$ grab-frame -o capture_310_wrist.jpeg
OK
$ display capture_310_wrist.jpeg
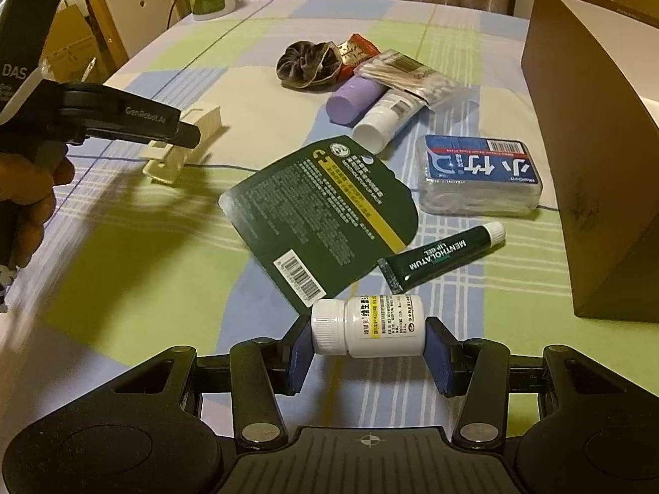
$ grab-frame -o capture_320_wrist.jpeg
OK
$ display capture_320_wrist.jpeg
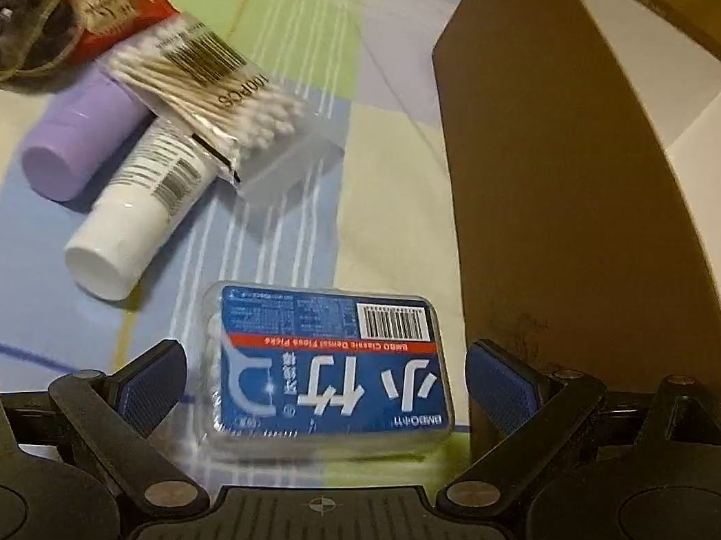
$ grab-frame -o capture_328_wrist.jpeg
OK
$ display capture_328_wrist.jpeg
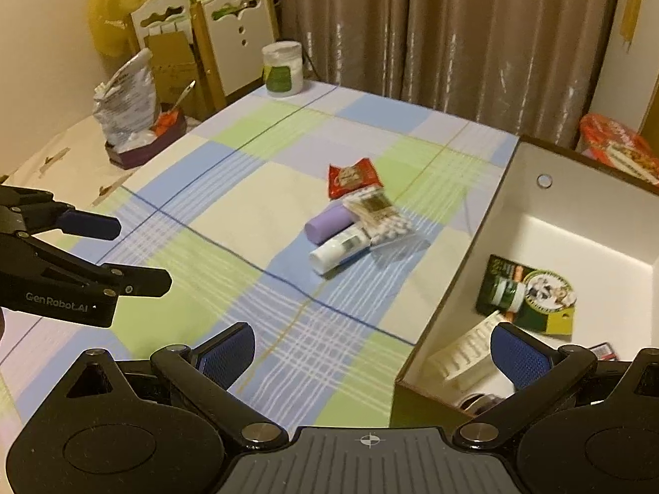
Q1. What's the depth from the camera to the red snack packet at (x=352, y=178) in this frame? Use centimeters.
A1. The depth is 49.1 centimeters.

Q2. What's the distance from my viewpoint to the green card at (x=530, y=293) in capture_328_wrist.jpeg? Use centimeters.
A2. I'd estimate 38.4 centimeters.

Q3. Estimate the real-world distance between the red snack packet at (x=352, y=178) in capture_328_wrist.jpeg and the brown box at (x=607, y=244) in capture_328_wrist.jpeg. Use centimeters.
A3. Somewhere around 35.8 centimeters.

